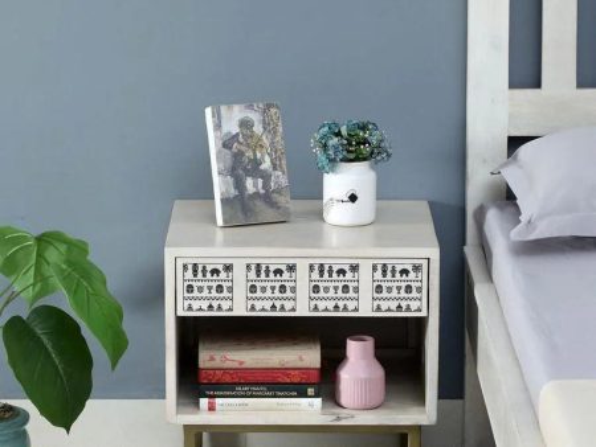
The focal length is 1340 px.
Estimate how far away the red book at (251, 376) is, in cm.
275.6
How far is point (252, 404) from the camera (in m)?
2.754
